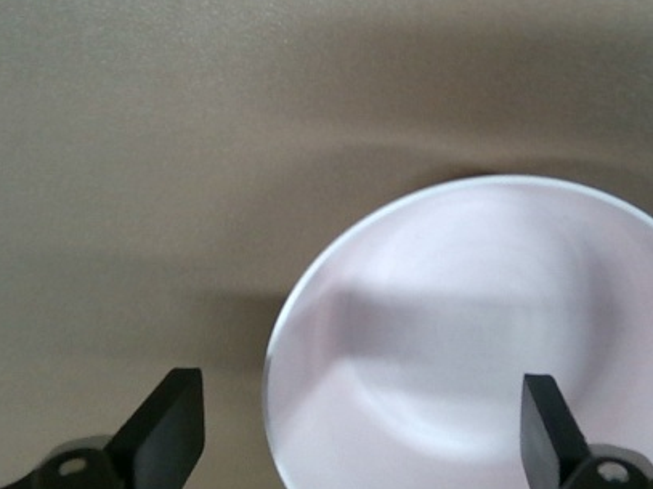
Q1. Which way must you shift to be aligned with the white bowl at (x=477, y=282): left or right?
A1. right

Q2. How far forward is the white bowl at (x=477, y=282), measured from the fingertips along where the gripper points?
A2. ~0.023m

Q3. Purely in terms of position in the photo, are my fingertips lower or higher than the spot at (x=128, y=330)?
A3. lower

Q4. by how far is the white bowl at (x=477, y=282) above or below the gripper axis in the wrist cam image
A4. up: 0.030m

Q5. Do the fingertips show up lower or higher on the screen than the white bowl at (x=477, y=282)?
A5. lower

